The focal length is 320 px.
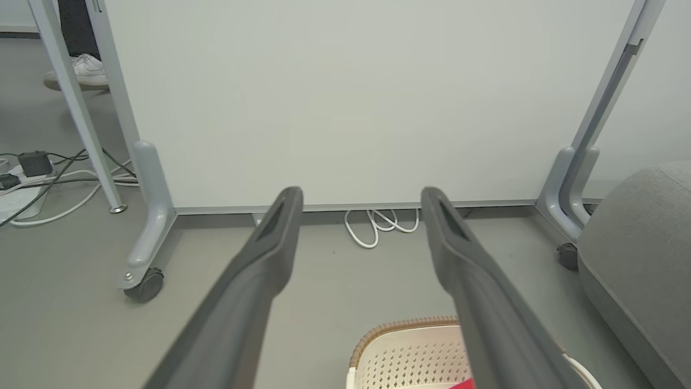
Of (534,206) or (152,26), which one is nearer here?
(152,26)

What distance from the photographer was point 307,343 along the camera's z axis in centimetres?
57.6

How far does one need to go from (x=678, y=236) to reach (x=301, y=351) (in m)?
0.612

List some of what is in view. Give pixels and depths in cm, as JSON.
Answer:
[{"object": "basket", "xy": [406, 360], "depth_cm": 46.8}]

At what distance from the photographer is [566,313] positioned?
0.633m

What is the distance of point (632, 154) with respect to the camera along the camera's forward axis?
0.759 m

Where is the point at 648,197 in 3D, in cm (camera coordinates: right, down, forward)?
(49.4, 0.6, 46.7)

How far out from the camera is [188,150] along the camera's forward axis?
25.68 inches

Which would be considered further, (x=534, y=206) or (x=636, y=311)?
(x=534, y=206)

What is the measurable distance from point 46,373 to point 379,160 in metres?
0.672

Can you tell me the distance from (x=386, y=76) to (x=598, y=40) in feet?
1.464

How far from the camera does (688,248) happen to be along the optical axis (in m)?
0.398

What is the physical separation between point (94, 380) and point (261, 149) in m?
0.460

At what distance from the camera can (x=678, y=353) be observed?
1.326ft

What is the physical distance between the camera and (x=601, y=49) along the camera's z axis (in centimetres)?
58.7

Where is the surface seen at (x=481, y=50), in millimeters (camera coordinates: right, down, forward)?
(261, -277, 575)

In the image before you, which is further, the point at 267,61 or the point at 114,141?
the point at 114,141

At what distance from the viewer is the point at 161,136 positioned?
0.630m
